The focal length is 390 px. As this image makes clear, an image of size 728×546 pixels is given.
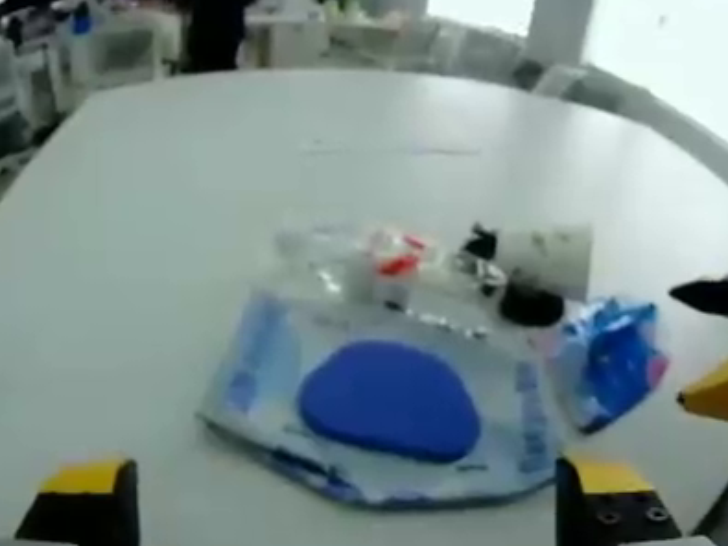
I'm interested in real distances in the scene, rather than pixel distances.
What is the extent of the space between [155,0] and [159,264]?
2.439 meters

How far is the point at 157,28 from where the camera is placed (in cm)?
167.8

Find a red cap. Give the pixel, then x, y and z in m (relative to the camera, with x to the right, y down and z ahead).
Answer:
[399, 262], at (0.024, -0.007, 0.269)

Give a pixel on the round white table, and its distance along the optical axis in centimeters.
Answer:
(199, 198), 39.7 centimeters

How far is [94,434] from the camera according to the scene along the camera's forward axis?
0.184 m

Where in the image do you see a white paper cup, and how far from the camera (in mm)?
(544, 253), 296 mm

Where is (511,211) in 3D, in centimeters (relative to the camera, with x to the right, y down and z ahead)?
(18.4, -7.8, 46.2)

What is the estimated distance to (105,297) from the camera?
270 millimetres

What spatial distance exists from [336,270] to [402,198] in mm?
157

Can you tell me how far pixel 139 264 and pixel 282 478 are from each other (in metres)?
0.227

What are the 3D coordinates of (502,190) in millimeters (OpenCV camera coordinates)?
(188, -113, 503)

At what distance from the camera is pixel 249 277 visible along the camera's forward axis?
0.309 meters

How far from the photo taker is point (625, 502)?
0.068m

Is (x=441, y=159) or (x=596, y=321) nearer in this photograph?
(x=596, y=321)

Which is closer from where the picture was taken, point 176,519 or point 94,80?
point 176,519

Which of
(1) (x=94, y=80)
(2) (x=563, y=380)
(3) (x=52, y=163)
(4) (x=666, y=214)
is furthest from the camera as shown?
(1) (x=94, y=80)

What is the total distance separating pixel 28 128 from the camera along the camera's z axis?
1.998 metres

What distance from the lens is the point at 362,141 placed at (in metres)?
0.569

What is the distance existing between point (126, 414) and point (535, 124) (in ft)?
3.256

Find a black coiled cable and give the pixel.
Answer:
(528, 303)

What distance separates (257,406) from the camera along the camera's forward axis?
0.206 m
